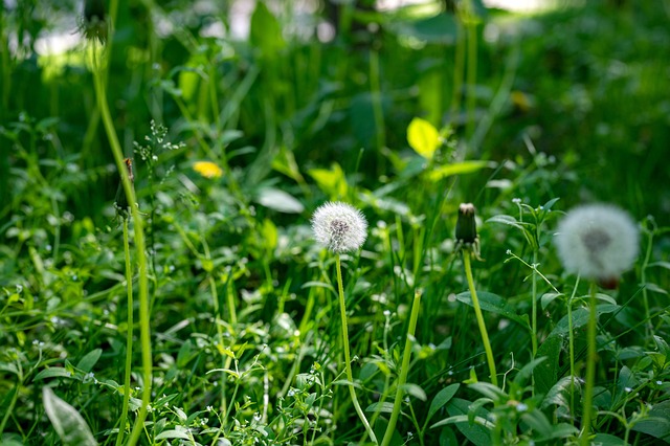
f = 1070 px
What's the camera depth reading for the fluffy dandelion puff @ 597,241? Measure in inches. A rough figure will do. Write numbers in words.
twenty-four inches
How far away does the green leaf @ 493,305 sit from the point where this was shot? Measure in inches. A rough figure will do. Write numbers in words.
twenty-nine inches
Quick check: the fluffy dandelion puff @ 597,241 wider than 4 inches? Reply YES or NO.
NO
